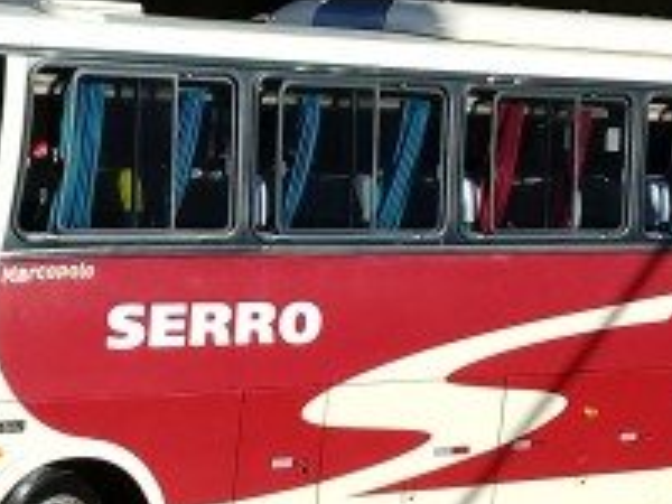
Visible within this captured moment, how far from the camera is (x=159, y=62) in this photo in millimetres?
11603

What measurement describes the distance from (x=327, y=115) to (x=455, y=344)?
63.0 inches

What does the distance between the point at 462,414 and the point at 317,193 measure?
168cm

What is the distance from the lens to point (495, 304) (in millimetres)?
13127

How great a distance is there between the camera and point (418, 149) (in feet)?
41.9

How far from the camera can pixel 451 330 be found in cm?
1292

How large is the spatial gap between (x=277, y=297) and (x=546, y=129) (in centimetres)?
222

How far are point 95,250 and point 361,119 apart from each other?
6.30 feet

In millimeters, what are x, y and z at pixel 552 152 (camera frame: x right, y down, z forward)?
(1281, -586, 13421)

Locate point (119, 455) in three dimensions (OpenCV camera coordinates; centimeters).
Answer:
(-110, 103, 1145)

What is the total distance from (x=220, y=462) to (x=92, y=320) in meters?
1.15

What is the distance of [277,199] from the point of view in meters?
12.1

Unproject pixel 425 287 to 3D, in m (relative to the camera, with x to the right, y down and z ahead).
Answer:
(0.50, 0.20, 12.78)

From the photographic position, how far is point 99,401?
11359 mm

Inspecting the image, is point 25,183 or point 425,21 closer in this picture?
point 25,183

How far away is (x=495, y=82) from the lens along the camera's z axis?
13.1 m

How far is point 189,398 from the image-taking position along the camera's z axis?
38.6ft

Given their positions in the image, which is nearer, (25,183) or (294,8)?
(25,183)

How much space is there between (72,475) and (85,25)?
7.46 feet

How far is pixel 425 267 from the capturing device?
12778 mm
